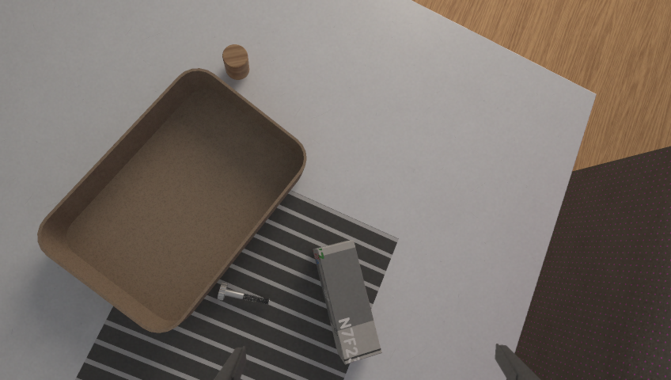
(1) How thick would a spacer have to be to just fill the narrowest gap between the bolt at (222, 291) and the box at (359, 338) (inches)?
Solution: about 2.4 in
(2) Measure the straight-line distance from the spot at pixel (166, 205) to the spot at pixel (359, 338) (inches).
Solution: about 10.3 in
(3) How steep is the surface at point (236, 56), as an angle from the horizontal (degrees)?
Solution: about 0 deg
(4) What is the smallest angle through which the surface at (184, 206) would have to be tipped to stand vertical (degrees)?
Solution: about 90 deg
